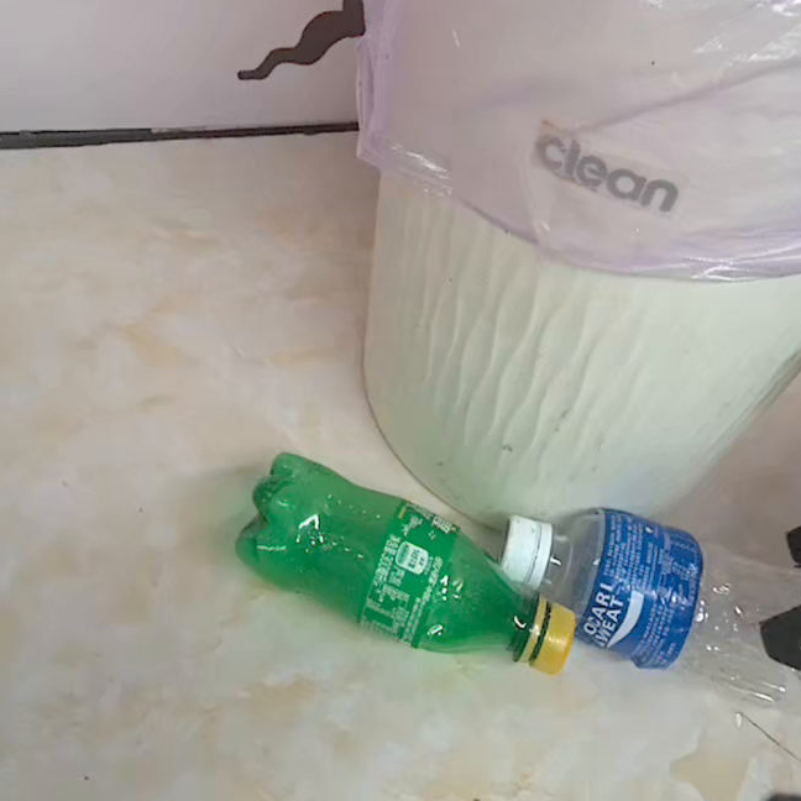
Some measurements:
Question: If the green bottle @ 338,542 were slid straight toward the yellow cap @ 551,623, would it move right or left across the image?
(A) left (B) right
Answer: B

Question: Turn this picture through a full turn: is the round cream-white ribbed plastic bin @ 560,387 then on the right or left of it?
(A) left (B) right
Answer: B

Question: If the gripper were directly over the green bottle @ 338,542 but should be over the yellow cap @ 551,623, which way should it shift to correct the error, right or left?
(A) right (B) left
Answer: A

